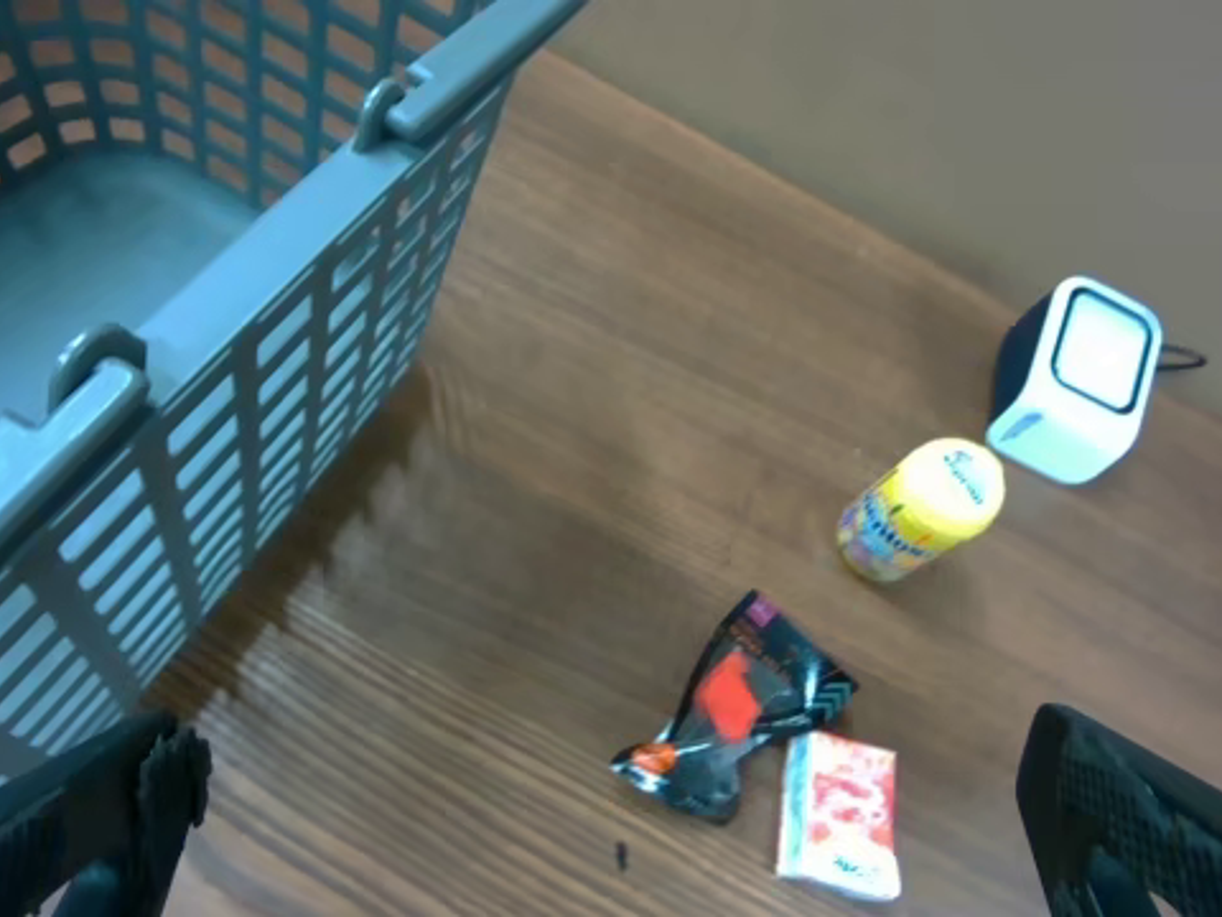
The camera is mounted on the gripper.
How wide is the can at [927, 508] from the gripper's point of view? (Unit: cm) Answer: 5.3 cm.
Length of the can at [927, 508] (longest side)? (Unit: cm) Answer: 10.6 cm.
